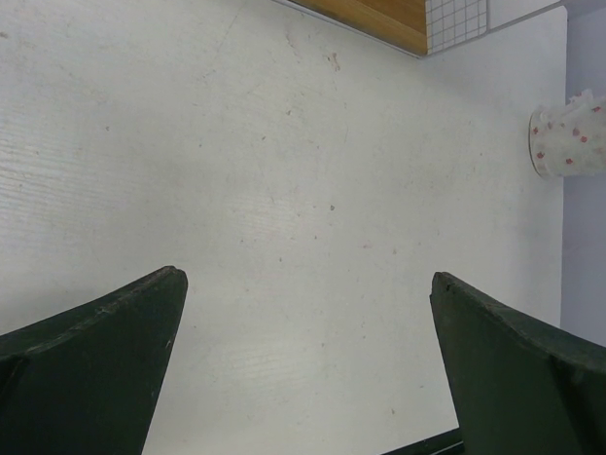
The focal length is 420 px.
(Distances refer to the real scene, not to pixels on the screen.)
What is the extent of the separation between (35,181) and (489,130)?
52.1 centimetres

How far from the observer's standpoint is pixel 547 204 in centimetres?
68.1

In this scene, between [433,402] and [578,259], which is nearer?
[433,402]

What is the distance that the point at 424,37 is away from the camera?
43.2 cm

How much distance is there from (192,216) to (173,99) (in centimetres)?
7.5

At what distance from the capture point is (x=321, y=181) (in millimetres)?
352

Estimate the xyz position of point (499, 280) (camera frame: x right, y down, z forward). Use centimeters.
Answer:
(26.8, 7.1, 55.9)

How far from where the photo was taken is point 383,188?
15.95 inches

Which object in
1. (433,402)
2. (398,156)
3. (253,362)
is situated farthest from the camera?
(433,402)

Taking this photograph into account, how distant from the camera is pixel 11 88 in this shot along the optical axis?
216mm

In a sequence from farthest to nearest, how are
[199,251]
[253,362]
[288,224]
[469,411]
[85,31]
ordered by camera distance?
[288,224] → [253,362] → [199,251] → [85,31] → [469,411]

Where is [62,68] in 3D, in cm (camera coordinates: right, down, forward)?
(-12.9, -8.5, 23.1)

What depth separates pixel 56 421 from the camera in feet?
0.265

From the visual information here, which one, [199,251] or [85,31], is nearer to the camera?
[85,31]

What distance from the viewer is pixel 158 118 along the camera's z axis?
0.865 feet

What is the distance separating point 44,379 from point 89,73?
21.0 cm

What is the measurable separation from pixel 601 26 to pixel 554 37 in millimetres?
126

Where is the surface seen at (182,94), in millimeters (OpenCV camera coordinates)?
(-77, -86, 275)

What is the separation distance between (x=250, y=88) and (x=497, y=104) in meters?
0.408

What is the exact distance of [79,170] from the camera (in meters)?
0.235

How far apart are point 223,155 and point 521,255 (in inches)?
19.74

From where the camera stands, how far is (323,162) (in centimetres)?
35.3

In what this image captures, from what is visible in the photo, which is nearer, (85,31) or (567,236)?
(85,31)
